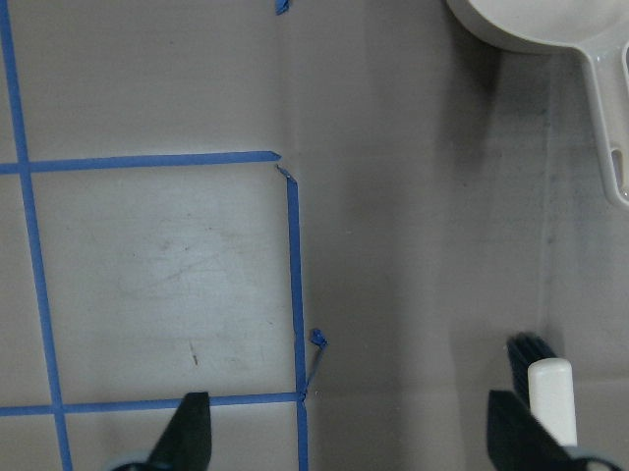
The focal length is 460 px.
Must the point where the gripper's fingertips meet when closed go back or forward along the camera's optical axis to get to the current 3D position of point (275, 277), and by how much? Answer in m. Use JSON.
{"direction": "forward", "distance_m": 0.274}

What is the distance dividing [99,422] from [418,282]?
1.129 ft

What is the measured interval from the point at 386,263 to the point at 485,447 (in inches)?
8.97

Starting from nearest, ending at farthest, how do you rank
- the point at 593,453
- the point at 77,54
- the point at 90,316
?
1. the point at 77,54
2. the point at 90,316
3. the point at 593,453

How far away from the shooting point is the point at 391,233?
0.43 meters

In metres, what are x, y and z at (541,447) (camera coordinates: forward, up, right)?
(0.111, -0.051, 0.055)

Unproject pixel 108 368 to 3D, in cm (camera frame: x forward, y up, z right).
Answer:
(44.4, -12.8, -20.3)

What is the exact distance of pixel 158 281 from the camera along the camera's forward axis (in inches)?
16.98

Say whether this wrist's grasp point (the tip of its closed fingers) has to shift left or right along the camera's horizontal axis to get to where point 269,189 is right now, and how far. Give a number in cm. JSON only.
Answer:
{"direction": "left", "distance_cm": 5.6}

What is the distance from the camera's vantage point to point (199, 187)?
0.42 meters

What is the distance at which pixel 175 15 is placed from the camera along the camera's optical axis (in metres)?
0.39

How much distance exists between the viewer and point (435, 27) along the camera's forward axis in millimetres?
403

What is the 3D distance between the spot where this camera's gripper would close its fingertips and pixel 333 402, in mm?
315

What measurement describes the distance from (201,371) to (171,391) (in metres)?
0.04

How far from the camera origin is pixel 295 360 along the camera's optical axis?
44.8 cm

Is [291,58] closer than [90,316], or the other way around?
[291,58]

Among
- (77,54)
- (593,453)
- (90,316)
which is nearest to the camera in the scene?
(77,54)

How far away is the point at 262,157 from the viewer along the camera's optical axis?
41.6cm

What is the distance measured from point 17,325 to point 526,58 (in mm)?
535

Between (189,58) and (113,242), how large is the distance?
18.1 centimetres

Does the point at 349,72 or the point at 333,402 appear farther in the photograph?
the point at 333,402

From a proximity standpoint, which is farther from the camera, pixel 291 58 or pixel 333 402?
pixel 333 402

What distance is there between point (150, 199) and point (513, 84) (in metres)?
0.35

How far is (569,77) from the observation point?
1.354 ft

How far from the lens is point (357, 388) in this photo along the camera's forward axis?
0.45 metres

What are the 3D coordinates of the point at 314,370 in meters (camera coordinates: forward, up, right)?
(0.449, -0.131, -0.002)

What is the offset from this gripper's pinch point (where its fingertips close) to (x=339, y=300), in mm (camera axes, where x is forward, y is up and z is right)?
(278, -3, 9)
